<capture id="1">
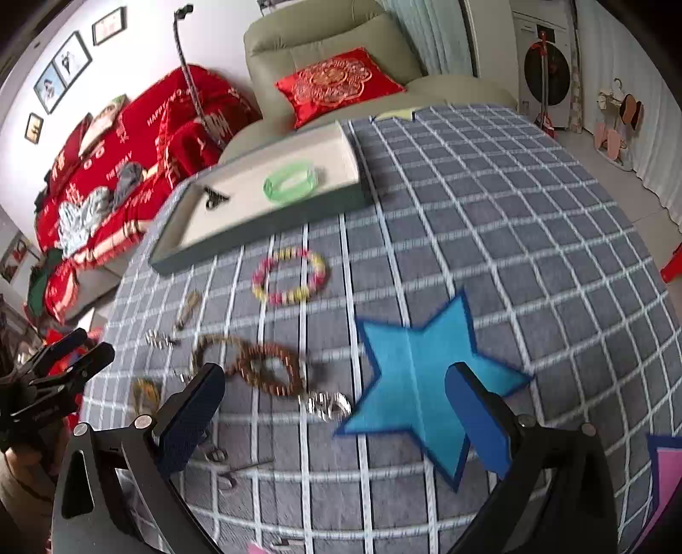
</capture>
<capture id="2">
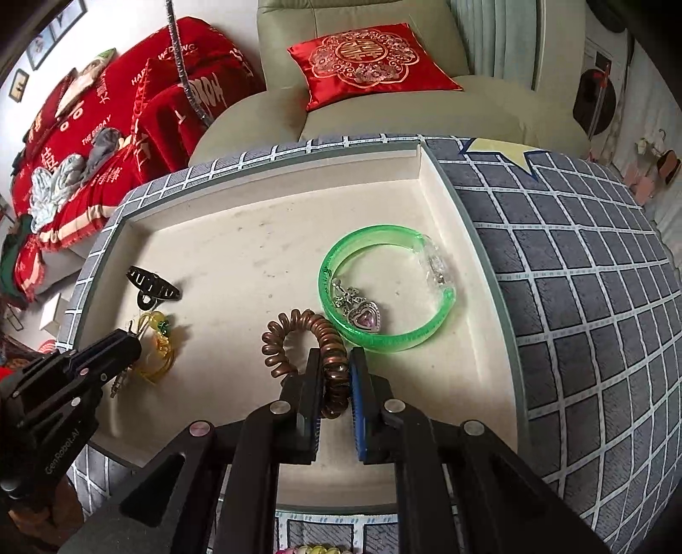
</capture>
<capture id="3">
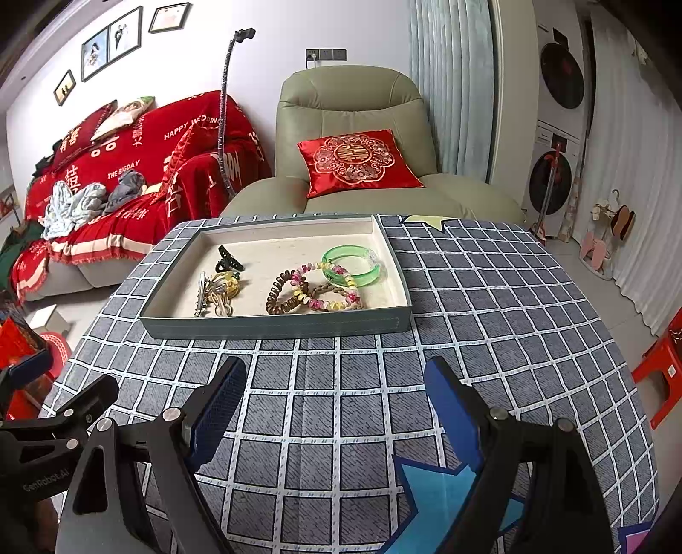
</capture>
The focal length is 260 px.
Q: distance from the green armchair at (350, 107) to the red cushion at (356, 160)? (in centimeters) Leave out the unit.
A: 42.8
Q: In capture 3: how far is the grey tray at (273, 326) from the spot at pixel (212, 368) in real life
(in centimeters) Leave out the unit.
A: 7.4
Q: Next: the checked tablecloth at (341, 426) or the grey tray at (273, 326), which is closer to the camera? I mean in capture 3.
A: checked tablecloth
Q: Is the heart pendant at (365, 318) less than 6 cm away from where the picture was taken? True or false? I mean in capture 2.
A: false
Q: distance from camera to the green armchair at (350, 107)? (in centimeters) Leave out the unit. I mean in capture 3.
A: 102.3
